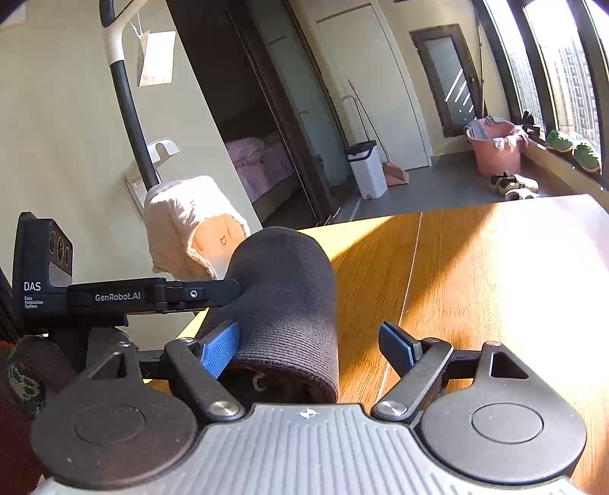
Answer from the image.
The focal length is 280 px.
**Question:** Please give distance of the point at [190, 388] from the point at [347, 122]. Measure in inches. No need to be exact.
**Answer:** roughly 100 inches

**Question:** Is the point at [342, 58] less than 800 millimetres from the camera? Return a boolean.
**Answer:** False

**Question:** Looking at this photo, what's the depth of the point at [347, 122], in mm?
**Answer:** 2268 millimetres.

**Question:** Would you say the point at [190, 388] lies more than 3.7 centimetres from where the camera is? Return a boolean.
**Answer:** True

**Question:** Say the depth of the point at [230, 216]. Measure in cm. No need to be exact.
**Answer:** Roughly 42 centimetres from the viewpoint.

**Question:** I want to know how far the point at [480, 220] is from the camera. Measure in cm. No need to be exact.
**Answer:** About 29 centimetres from the camera.

